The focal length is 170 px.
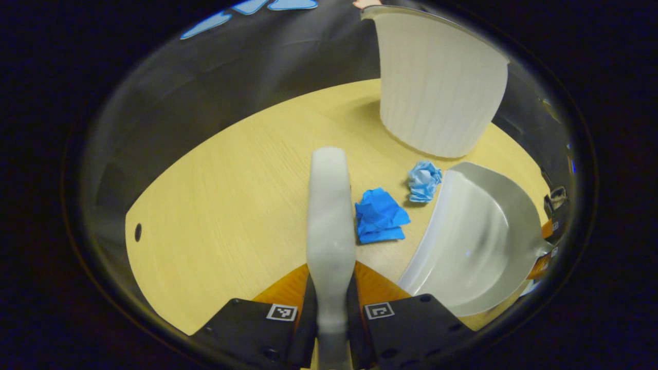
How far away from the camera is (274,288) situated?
0.090 metres

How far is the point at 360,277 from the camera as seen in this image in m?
0.108

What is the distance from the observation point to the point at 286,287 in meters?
0.093

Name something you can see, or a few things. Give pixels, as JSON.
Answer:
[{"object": "white garbage bin", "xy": [442, 87]}, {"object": "wooden desktop", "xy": [231, 205]}, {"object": "small broom", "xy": [330, 216]}]

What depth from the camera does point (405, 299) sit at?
0.214 feet

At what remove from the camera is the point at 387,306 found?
62 mm

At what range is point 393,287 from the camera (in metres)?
0.088

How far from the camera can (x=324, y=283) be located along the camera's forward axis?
3.79 inches
